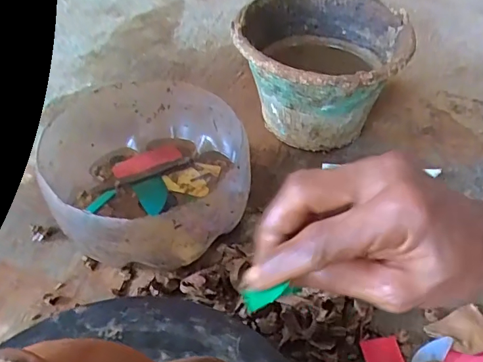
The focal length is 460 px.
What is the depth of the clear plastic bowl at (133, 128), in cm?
58.4
